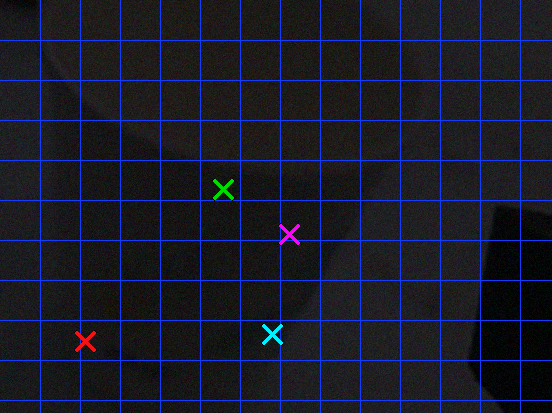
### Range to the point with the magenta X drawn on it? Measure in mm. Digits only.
126

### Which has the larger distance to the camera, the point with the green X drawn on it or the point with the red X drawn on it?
point with the red X drawn on it

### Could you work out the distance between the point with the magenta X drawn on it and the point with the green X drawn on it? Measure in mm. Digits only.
17

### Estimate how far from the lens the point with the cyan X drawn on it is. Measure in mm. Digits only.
155

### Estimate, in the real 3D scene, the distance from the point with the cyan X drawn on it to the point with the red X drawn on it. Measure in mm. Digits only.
41

